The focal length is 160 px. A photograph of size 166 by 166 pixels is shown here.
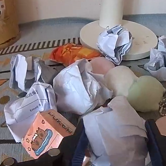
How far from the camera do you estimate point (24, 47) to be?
306mm

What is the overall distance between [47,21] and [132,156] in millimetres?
365

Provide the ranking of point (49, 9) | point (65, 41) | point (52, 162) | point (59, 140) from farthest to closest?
point (49, 9)
point (65, 41)
point (59, 140)
point (52, 162)

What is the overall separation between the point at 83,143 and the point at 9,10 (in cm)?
30.3

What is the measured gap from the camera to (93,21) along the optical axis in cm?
37.2

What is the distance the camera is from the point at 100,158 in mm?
97

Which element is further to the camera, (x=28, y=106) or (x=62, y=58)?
(x=62, y=58)

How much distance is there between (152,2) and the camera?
34.5 centimetres

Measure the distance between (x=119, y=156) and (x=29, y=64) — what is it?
133 mm

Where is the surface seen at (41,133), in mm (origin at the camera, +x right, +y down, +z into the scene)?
(-37, 41, 124)

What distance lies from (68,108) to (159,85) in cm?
11.0

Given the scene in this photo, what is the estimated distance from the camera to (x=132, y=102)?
0.17 meters

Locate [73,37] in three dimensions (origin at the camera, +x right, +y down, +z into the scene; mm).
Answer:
(-21, -95, 322)

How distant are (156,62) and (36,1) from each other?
0.31 m

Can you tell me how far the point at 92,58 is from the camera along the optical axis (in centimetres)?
22.3

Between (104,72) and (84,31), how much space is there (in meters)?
0.14

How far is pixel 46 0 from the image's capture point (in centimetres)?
33.5

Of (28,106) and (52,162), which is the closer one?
(52,162)

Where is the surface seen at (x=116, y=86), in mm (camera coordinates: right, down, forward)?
(39, 4, 180)

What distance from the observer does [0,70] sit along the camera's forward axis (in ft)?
0.84

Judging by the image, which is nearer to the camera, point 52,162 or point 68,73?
point 52,162

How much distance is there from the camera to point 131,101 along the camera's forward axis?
0.558ft

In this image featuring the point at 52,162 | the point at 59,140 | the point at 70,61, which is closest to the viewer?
the point at 52,162
